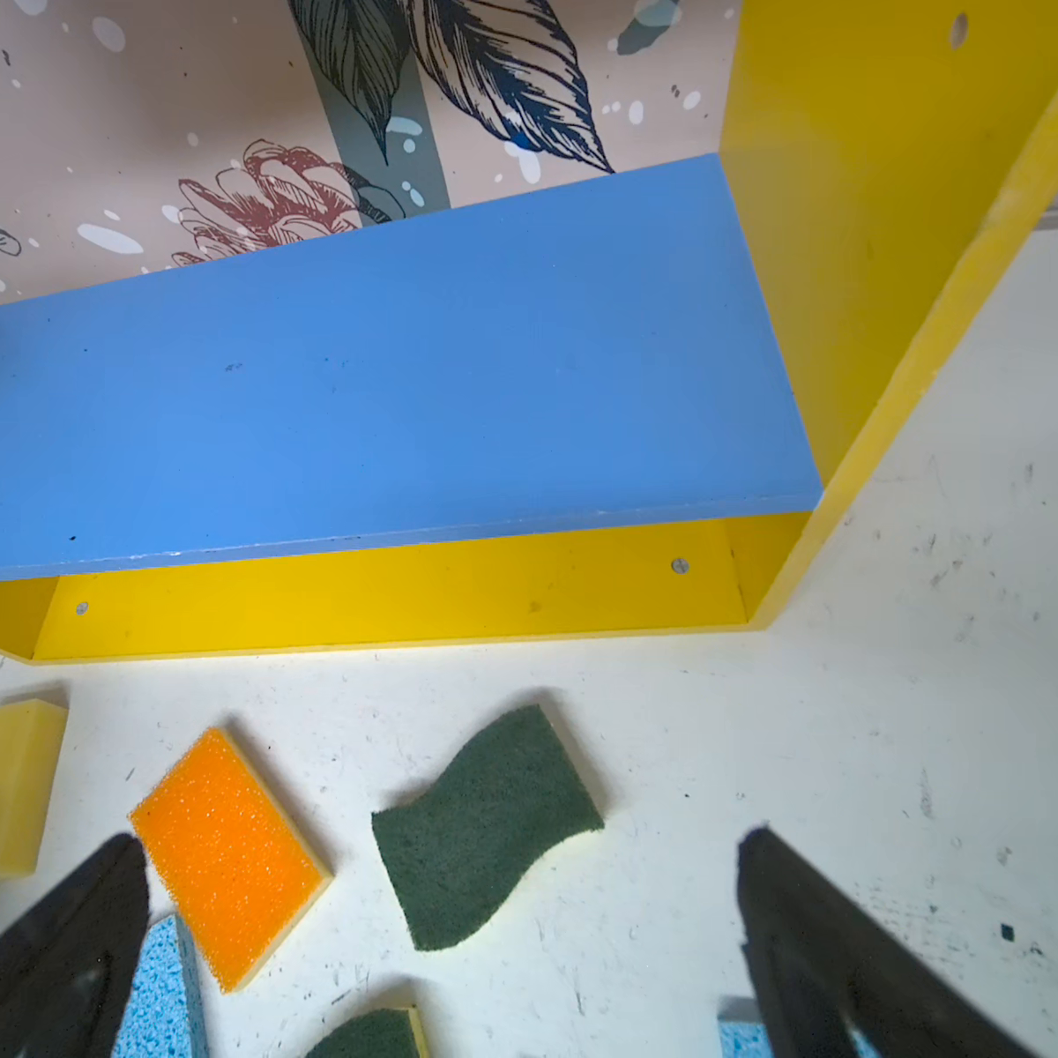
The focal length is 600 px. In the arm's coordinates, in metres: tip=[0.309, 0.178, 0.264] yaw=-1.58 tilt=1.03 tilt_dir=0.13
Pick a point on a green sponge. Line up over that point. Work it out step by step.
Green sponge: at (505, 802)
Going straight down, the gripper lands at: (543, 892)
Offset right in the image: about -0.014 m
Offset up in the image: about 0.038 m
Image right, in the arm's axes = (cos(yaw), sin(yaw)) = (cos(-1.58), sin(-1.58)) = (-0.009, -1.000)
Image up, in the arm's axes = (-sin(yaw), cos(yaw)) = (1.000, -0.009)
Move = offset right * image right + offset up * image up = -0.014 * (-0.009, -1.000) + 0.038 * (1.000, -0.009) = (0.038, 0.014) m
Goal = tip + move = (0.309, 0.178) + (0.038, 0.014) = (0.347, 0.192) m
Length of the move = sqrt(0.038^2 + 0.014^2) = 0.040 m
Lined up already (within 0.02 m)? 0.040 >= 0.02, so no
